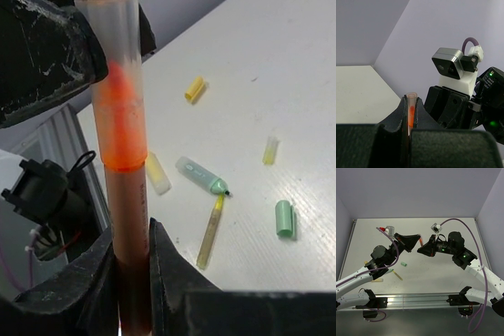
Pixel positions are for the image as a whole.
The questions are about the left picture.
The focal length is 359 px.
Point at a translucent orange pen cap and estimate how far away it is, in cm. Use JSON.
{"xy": [113, 49], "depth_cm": 7.6}
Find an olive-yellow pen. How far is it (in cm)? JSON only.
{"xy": [208, 231], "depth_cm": 48.0}
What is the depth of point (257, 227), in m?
0.453
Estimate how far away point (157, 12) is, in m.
0.710
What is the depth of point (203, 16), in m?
0.746
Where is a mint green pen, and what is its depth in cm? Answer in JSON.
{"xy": [201, 173], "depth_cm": 51.9}
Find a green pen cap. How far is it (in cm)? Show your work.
Pixel: (285, 218)
Edges: (285, 200), (285, 238)
Apparent size = 238 - 200 = 38 px
Real size ≈ 4.5 cm
Distance from the camera = focal length · real size / apparent size = 359 · 4.5 / 38 = 42.5 cm
